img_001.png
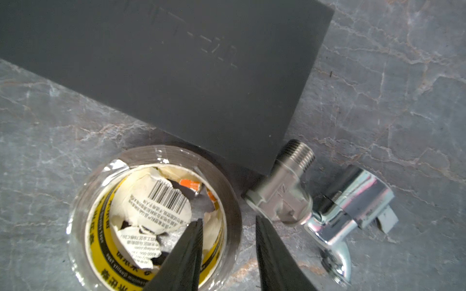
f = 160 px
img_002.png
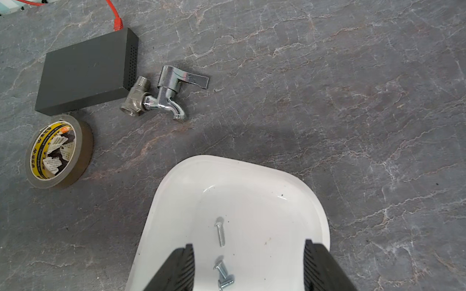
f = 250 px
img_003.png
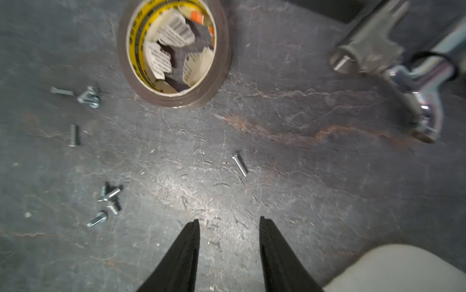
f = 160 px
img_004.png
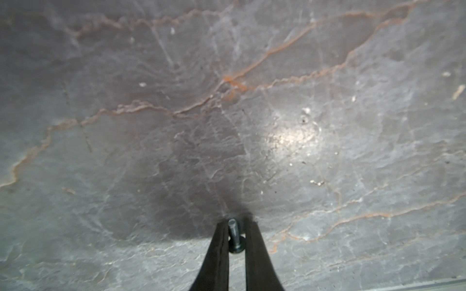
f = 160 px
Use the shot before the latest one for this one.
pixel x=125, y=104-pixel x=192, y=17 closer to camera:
Pixel x=192, y=17.
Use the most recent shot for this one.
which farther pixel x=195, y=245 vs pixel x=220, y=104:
Pixel x=195, y=245.
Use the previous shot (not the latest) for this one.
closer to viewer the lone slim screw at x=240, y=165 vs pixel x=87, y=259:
The lone slim screw at x=240, y=165.
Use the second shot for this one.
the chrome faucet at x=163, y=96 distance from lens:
34 centimetres.
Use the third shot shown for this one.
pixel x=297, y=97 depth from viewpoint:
15 centimetres.
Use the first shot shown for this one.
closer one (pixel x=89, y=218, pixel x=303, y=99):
Pixel x=89, y=218.
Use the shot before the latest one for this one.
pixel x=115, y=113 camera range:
17 centimetres.
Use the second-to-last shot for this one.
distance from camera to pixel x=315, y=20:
14 centimetres.
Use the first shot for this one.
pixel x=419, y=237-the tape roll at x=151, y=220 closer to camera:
The tape roll at x=151, y=220.
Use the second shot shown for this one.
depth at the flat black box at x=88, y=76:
39 centimetres.
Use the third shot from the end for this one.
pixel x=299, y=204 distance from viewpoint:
26 centimetres.
